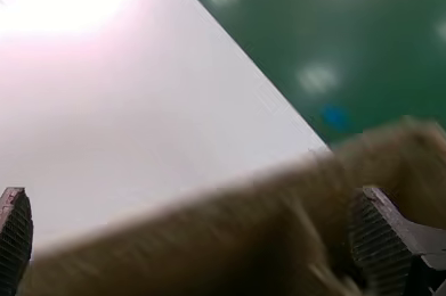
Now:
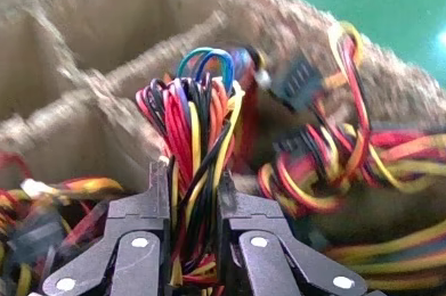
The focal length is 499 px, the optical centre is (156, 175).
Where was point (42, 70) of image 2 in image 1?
[283, 250]
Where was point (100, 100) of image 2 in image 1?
out of view
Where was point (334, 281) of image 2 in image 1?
on the gripper
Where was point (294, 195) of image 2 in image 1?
out of view
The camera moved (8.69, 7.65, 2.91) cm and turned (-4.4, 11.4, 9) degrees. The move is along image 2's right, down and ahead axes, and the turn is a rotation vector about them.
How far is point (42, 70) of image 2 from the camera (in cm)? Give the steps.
Same point in image 1: (283, 250)
Lens distortion: small
Without the rotation = (283, 250) rotated by (4.4, -11.4, -9) degrees = (188, 197)
Disparity in x = 188 - 42 = 146 px
Pixels from centre = 188 - 156 = 32 px
Depth = (focal length * move right - pixels from centre * move ahead) / disparity = (499 * 8.69 - 32 * 2.91) / 146 = (4336.31 - 93.12) / 146 = 4243.19 / 146 = 29.1 cm
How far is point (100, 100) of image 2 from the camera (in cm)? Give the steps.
Same point in image 1: out of view, so can't triangulate
Depth by eye ≈ 23.7 cm
